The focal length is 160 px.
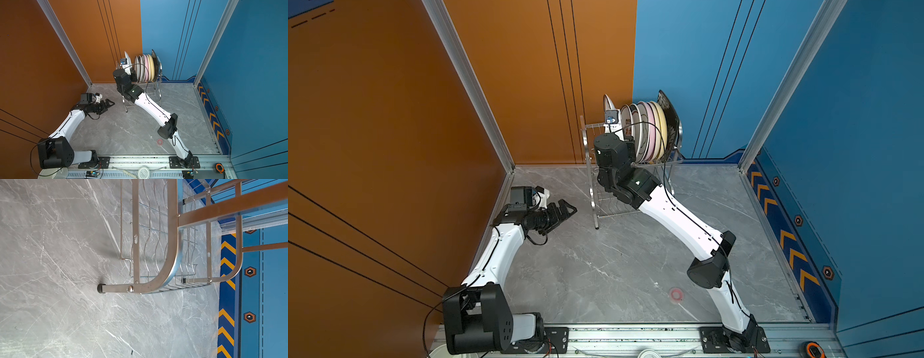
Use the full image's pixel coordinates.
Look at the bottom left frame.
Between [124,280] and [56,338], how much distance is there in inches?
6.07

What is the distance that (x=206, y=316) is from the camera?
66.0 centimetres

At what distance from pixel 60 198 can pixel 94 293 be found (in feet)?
0.483

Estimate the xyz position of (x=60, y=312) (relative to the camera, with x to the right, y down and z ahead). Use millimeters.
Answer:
(-123, 61, 212)

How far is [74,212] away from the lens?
23.9cm

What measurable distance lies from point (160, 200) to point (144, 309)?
268 mm

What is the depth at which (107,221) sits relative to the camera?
29.0cm

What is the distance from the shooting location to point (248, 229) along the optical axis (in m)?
0.847

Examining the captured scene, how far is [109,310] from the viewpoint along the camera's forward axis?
0.282 metres

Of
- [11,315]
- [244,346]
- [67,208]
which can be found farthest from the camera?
[244,346]

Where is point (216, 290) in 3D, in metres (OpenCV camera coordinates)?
(0.318, 0.097, 0.758)

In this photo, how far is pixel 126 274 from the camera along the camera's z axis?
1.048ft

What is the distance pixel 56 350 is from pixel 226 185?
1.652ft

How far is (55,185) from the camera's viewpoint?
218 millimetres

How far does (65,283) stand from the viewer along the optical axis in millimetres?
220

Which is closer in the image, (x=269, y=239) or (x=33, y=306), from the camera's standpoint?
(x=33, y=306)

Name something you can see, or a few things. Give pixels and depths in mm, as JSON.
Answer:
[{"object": "table", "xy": [1, 263], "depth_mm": 162}]
